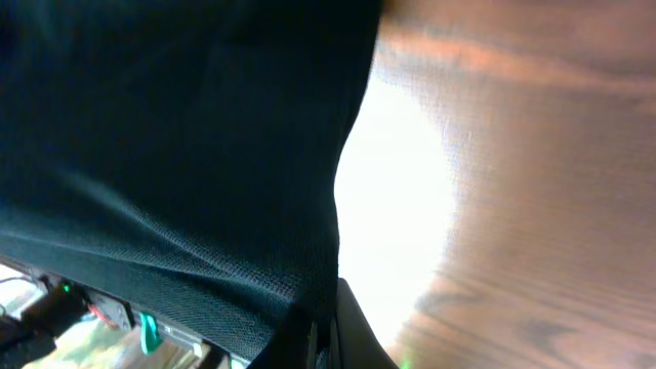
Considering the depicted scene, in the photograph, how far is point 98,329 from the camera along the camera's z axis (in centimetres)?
50.5

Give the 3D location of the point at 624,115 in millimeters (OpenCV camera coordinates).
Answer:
(172, -39, 189)

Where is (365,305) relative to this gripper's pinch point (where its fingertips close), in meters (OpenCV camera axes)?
(0.042, 0.091, 0.246)

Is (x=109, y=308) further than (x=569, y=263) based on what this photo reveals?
Yes

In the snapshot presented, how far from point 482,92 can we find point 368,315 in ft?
0.802

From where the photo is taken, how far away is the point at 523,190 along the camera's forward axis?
0.753ft

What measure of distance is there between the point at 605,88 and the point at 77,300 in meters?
0.658

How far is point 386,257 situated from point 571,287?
14.2 cm

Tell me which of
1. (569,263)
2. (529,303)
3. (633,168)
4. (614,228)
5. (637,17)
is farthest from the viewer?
(529,303)

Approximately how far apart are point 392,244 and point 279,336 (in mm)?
240

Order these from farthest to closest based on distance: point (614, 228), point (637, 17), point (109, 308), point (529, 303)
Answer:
point (109, 308), point (529, 303), point (614, 228), point (637, 17)

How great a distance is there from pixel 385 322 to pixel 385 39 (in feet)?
0.887

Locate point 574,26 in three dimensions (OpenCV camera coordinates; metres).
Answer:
(0.135, -0.085, 0.178)

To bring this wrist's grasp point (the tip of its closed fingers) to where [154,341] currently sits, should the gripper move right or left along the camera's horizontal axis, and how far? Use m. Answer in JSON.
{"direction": "left", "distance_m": 0.256}

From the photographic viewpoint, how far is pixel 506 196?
0.773ft

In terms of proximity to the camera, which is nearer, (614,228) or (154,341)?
(614,228)

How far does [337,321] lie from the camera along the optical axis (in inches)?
2.69

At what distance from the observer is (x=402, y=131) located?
239mm

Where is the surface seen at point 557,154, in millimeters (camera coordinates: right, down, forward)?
(149, -18, 211)

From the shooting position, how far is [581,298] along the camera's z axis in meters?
0.254

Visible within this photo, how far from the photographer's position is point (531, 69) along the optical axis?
0.636ft

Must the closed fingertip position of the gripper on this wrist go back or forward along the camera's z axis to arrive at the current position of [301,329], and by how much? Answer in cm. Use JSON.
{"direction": "back", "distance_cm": 3.0}

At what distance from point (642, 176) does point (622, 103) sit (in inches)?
1.98

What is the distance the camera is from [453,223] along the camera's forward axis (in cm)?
26.1

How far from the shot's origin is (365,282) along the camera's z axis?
32.4 centimetres

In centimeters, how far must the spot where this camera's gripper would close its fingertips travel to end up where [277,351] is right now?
3.9

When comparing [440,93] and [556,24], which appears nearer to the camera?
[556,24]
